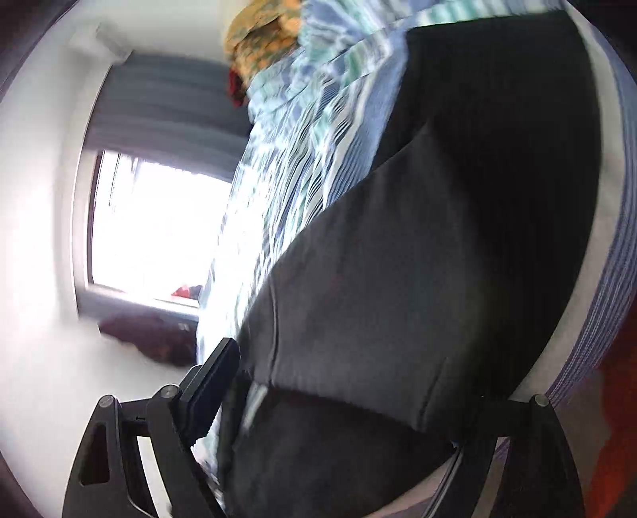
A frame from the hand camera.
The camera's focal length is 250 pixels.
**Question:** depth from camera for pixel x=204, y=165
[1] 6 feet [2] 4 feet
**Answer:** 1

**Question:** Need to know if pixel x=166, y=281 is further from the camera than pixel x=127, y=205.
[1] Yes [2] No
**Answer:** 1

**Question:** depth from camera for pixel x=191, y=122
[1] 10 feet [2] 3 feet [3] 18 feet [4] 6 feet
**Answer:** 4

**Question:** Estimate, in the real 3D scene, the distance from pixel x=204, y=165 to pixel x=122, y=315.
[1] 3 feet [2] 6 feet [3] 2 feet [4] 1 foot
**Answer:** 2

**Question:** From this vantage point, how far off is pixel x=122, y=315?
[1] 3 feet [2] 1 foot [3] 7 feet
**Answer:** 3

**Question:** What's the distance from my viewpoint to pixel x=143, y=119?
[1] 8 feet [2] 5 feet
**Answer:** 2

